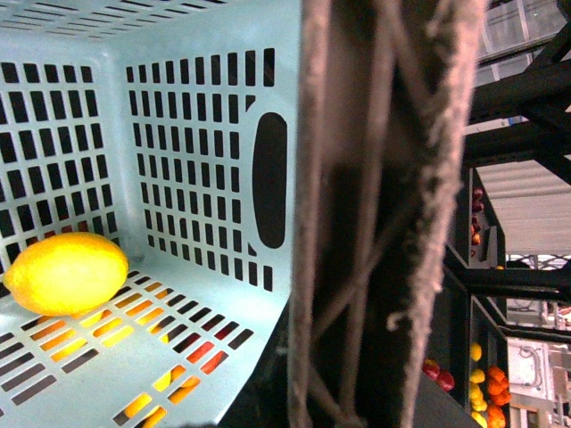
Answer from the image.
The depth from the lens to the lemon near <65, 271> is 25 cm.
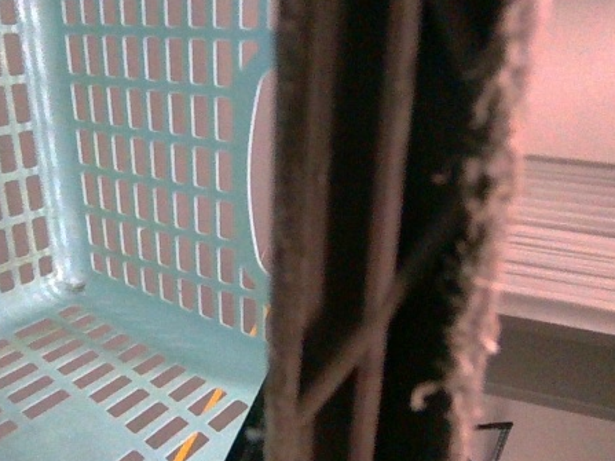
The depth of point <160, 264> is 32 cm.
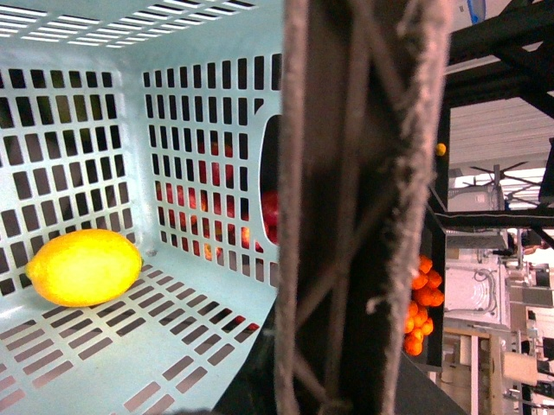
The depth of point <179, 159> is 31 cm.
